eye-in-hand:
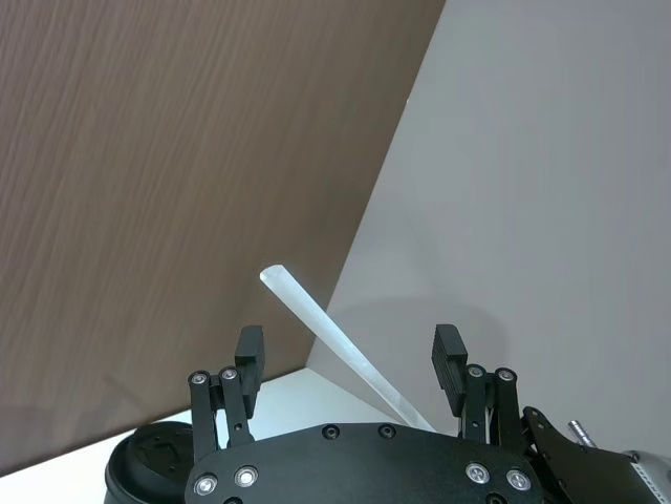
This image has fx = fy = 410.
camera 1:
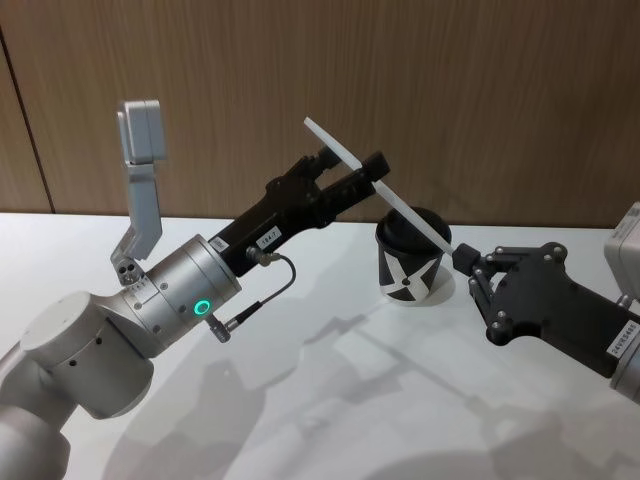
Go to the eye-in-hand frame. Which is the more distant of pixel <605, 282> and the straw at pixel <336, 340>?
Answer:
Pixel <605, 282>
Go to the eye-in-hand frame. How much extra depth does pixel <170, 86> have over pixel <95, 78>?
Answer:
5.4 cm
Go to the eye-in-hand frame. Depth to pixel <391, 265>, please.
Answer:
78.7 cm
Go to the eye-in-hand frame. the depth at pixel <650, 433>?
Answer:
61.4 cm
